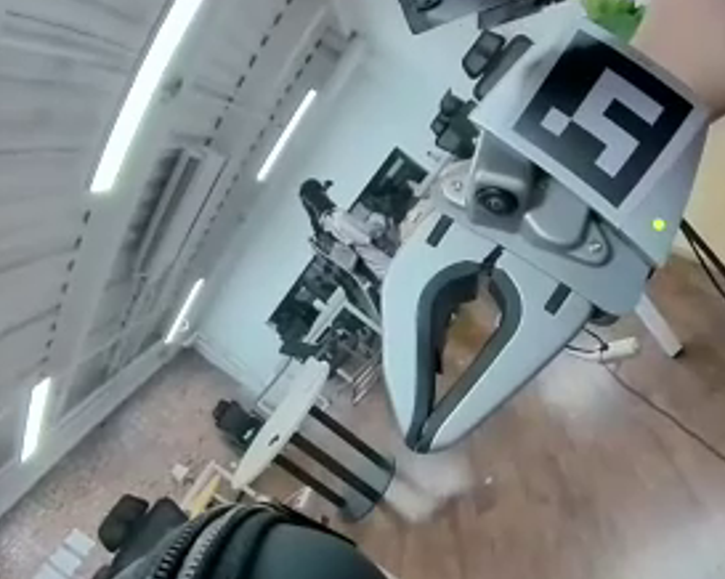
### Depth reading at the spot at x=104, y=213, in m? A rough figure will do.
2.9 m

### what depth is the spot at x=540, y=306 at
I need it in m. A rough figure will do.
0.2 m

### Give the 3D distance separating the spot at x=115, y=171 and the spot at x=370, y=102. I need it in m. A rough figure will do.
3.6 m

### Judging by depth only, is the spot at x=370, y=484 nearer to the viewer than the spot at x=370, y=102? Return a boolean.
true

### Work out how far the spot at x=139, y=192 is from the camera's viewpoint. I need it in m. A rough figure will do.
3.0 m

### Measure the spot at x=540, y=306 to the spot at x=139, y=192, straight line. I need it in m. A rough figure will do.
3.5 m

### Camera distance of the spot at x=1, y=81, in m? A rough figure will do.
1.4 m

